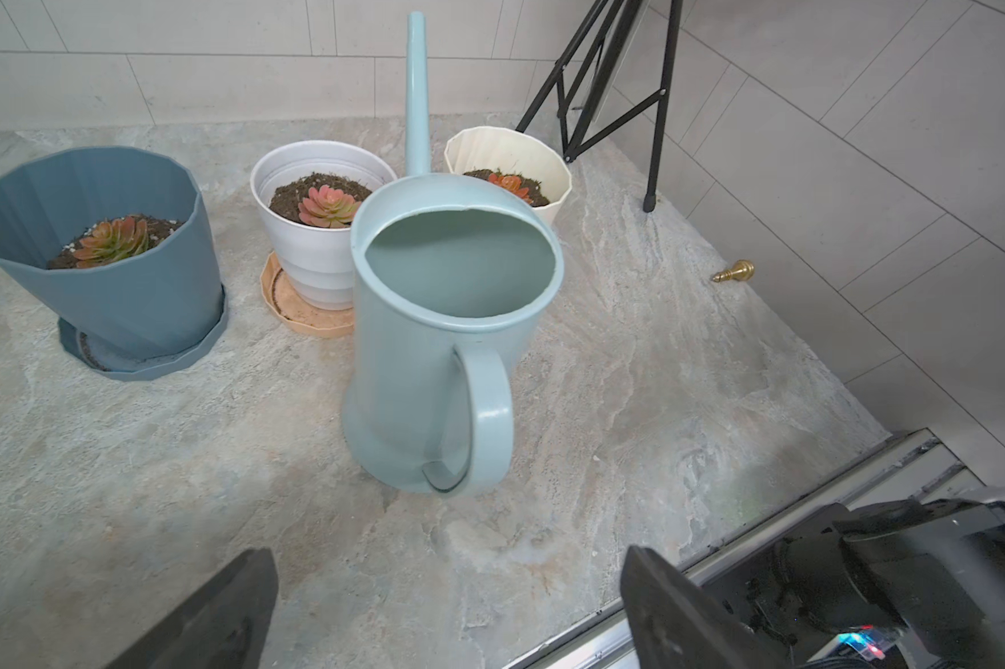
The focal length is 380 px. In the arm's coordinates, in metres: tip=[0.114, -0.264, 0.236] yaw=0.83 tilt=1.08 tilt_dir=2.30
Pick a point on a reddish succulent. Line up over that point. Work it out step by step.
Reddish succulent: at (117, 239)
Where the gripper would land: (392, 604)
Gap right in the picture ≈ -0.239 m
Gap up in the picture ≈ 0.222 m
Picture right, in the arm's axes = (cos(yaw), sin(yaw)) = (cos(0.83), sin(0.83)) = (0.675, 0.738)
Picture up, in the arm's axes = (-sin(yaw), cos(yaw)) = (-0.738, 0.675)
Move = gap right × picture right + gap up × picture up = -0.239 × (0.675, 0.738) + 0.222 × (-0.738, 0.675) = (-0.325, -0.027) m
New position = tip + move = (0.114, -0.264) + (-0.325, -0.027) = (-0.211, -0.291) m
Distance to move = √((-0.325)² + (-0.027)²) = 0.326 m
Lined up already (within 0.02 m)? 0.326 ≥ 0.02, so no
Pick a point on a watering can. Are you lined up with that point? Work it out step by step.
Watering can: at (441, 351)
Where the gripper would land: (392, 604)
Gap right in the picture ≈ 0.003 m
Gap up in the picture ≈ 0.090 m
Picture right, in the arm's axes = (cos(yaw), sin(yaw)) = (cos(0.83), sin(0.83)) = (0.675, 0.738)
Picture up, in the arm's axes = (-sin(yaw), cos(yaw)) = (-0.738, 0.675)
Move = gap right × picture right + gap up × picture up = 0.003 × (0.675, 0.738) + 0.090 × (-0.738, 0.675) = (-0.064, 0.063) m
New position = tip + move = (0.114, -0.264) + (-0.064, 0.063) = (0.050, -0.201) m
Distance to move = √((-0.064)² + 0.063²) = 0.090 m
Lined up (within 0.02 m)? 0.090 ≥ 0.02, so no
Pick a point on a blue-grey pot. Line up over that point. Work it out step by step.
Blue-grey pot: at (144, 306)
Where the gripper would land: (392, 604)
Gap right in the picture ≈ -0.203 m
Gap up in the picture ≈ 0.170 m
Picture right, in the arm's axes = (cos(yaw), sin(yaw)) = (cos(0.83), sin(0.83)) = (0.675, 0.738)
Picture up, in the arm's axes = (-sin(yaw), cos(yaw)) = (-0.738, 0.675)
Move = gap right × picture right + gap up × picture up = -0.203 × (0.675, 0.738) + 0.170 × (-0.738, 0.675) = (-0.262, -0.035) m
New position = tip + move = (0.114, -0.264) + (-0.262, -0.035) = (-0.148, -0.299) m
Distance to move = √((-0.262)² + (-0.035)²) = 0.264 m
Lined up already (within 0.02 m)? 0.264 ≥ 0.02, so no
